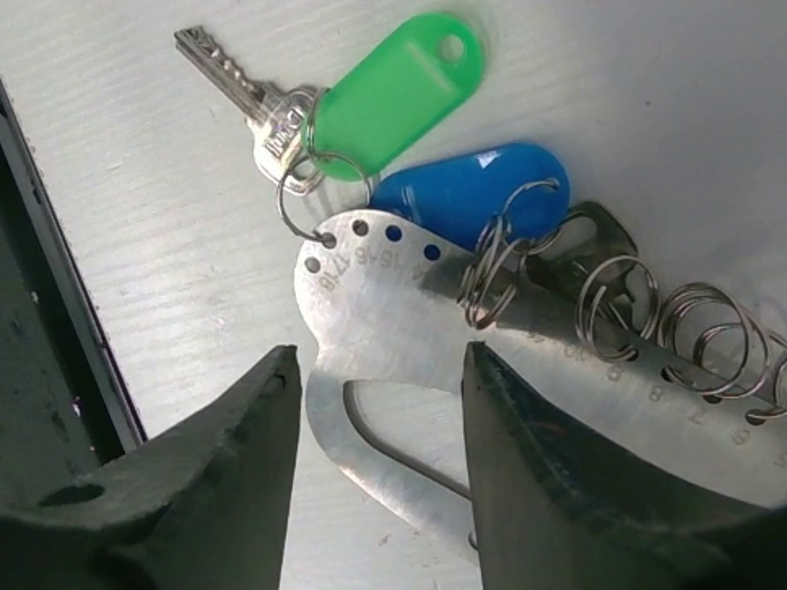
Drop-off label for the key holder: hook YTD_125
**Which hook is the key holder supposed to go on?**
Hook YTD_125

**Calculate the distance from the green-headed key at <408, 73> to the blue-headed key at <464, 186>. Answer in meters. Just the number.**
0.03

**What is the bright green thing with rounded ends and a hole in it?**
It is a key tag.

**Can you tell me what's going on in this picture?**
A gripper's two dark fingers are positioned over a numbered metal key holder with keys, coloured tags and wire rings, lying on a pale surface.

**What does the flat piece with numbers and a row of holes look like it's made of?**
Silvery metal

